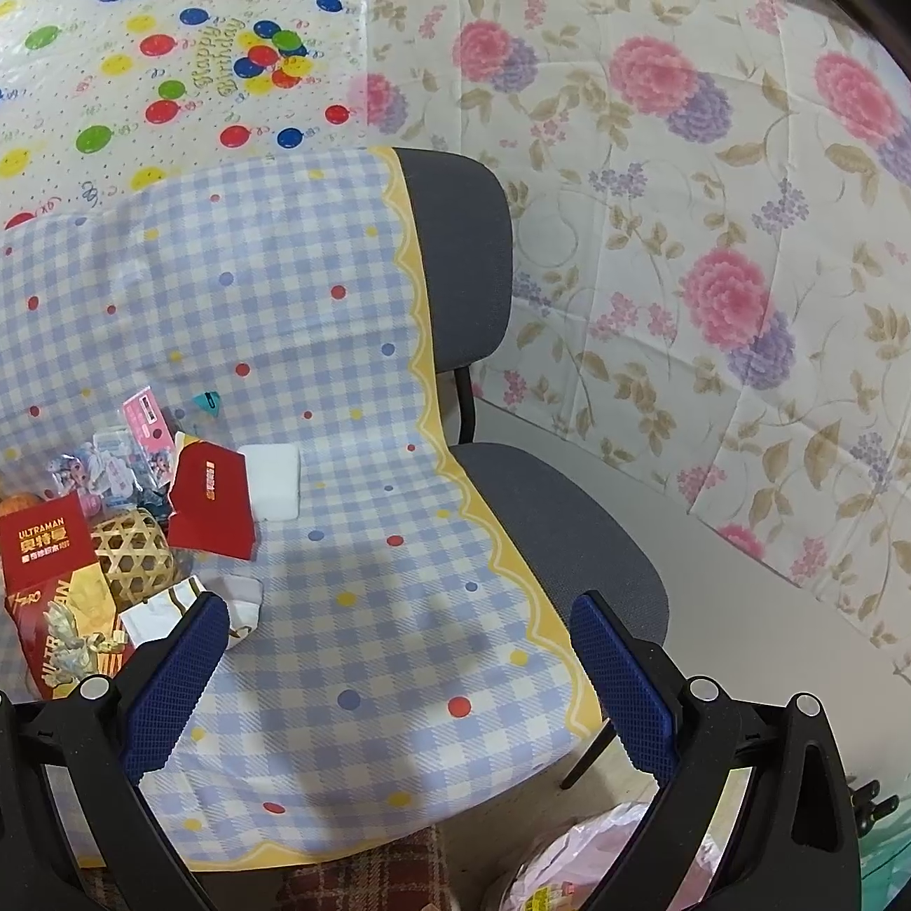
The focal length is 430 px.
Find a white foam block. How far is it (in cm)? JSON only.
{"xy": [270, 463], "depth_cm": 43.6}
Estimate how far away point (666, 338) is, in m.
0.416
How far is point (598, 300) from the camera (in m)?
0.465
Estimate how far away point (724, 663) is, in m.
0.482
